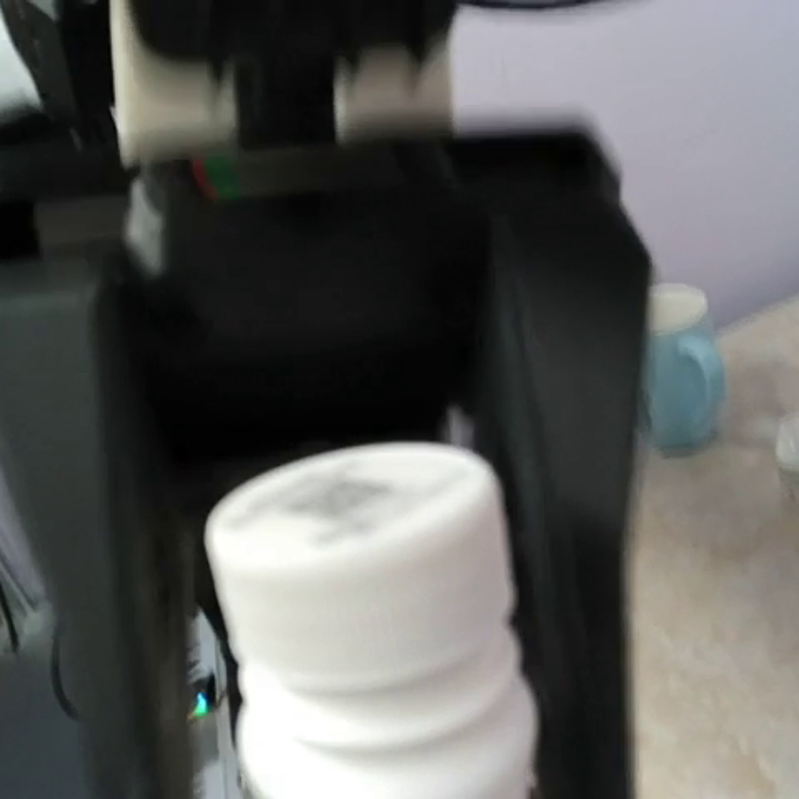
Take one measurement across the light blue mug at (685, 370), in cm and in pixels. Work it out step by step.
True size ~ 13.0 cm
Opposite edges: (685, 287), (685, 451)
Apparent size = 451 - 287 = 164 px
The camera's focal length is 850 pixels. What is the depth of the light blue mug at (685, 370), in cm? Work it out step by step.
Depth = focal length * true size / apparent size = 850 * 13.0 / 164 = 67.4 cm
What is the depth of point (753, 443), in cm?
63.3
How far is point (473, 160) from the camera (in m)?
0.126
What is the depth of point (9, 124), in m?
0.394
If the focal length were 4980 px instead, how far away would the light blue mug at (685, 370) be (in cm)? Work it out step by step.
Depth = focal length * true size / apparent size = 4980 * 13.0 / 164 = 394.8 cm
